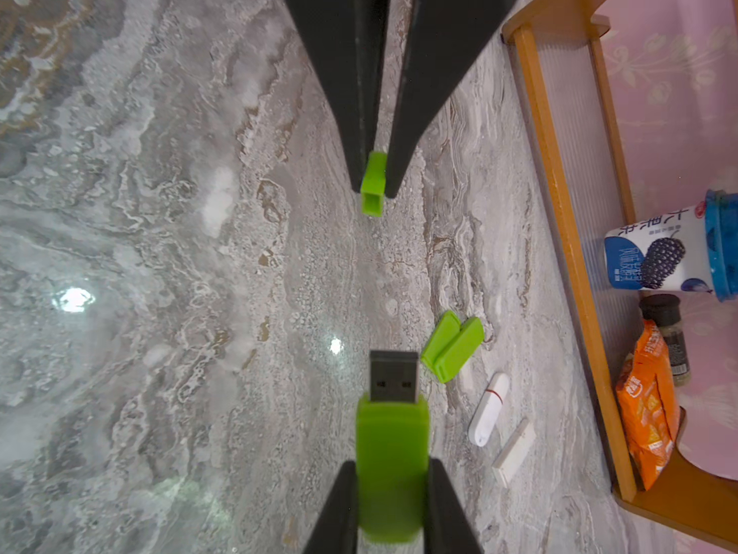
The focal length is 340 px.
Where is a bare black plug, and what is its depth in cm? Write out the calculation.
Position in the image: (393, 376)
Edge pixels: (369, 375), (418, 377)
Span in pixels = sqrt((418 - 369)^2 + (377 - 375)^2) = 49 px
Physical span: about 1.2 cm
Depth = focal length * physical span / span in pixels = 340 * 1.2 / 49 = 8.3 cm
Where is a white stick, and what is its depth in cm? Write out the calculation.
Position in the image: (514, 451)
Edge pixels: (497, 480), (533, 424)
Span in pixels = sqrt((533 - 497)^2 + (480 - 424)^2) = 67 px
Physical span: about 5.7 cm
Depth = focal length * physical span / span in pixels = 340 * 5.7 / 67 = 28.9 cm
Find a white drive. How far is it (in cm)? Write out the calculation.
Position in the image: (489, 409)
Edge pixels: (473, 444), (504, 373)
Span in pixels = sqrt((504 - 473)^2 + (444 - 373)^2) = 77 px
Physical span: about 5.9 cm
Depth = focal length * physical span / span in pixels = 340 * 5.9 / 77 = 26.1 cm
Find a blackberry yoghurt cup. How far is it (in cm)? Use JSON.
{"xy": [678, 253], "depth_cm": 32.4}
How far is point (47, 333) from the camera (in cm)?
12.4
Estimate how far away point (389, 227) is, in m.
0.224
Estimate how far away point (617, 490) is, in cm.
39.0
